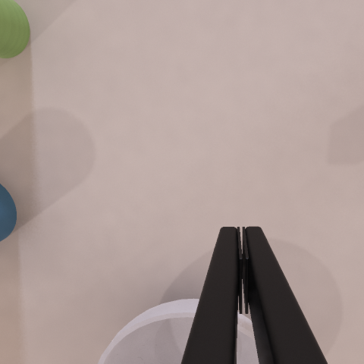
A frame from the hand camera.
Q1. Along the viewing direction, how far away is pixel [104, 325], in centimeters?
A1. That's 24.6 cm.

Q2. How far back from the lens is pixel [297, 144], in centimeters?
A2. Approximately 19.3 cm.

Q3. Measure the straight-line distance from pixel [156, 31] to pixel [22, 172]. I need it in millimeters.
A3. Somewhere around 121 mm.

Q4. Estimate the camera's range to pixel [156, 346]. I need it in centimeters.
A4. Close to 23.8 cm.

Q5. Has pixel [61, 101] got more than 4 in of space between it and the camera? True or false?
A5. True

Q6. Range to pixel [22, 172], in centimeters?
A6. About 22.6 cm from the camera.

